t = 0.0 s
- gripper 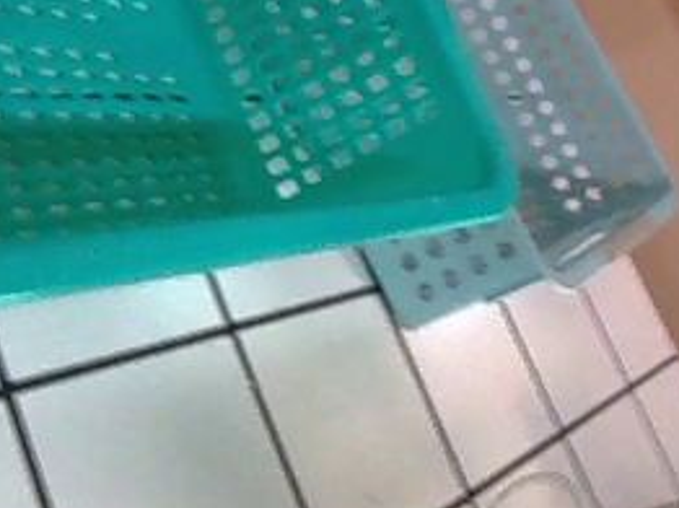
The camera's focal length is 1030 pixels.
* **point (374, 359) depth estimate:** 45.7 cm
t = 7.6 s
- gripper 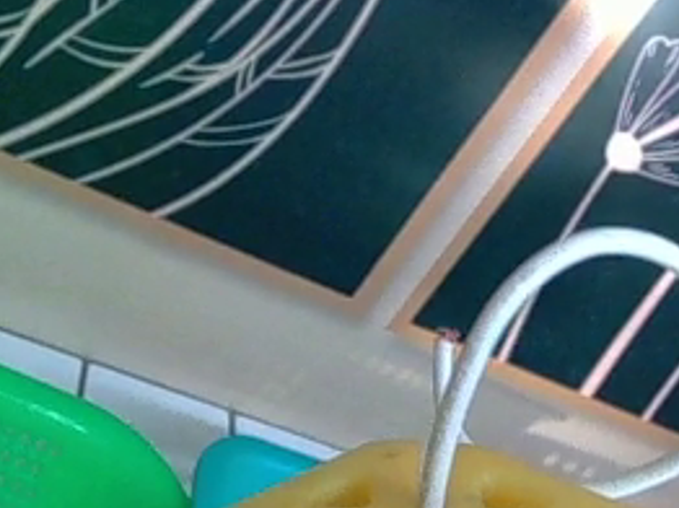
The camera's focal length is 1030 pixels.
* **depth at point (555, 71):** 56.2 cm
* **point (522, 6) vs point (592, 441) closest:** Point (522, 6)
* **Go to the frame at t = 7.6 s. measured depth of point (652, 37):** 55.4 cm
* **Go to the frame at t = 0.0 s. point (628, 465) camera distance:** 58.3 cm
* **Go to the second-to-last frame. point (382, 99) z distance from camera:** 41.0 cm
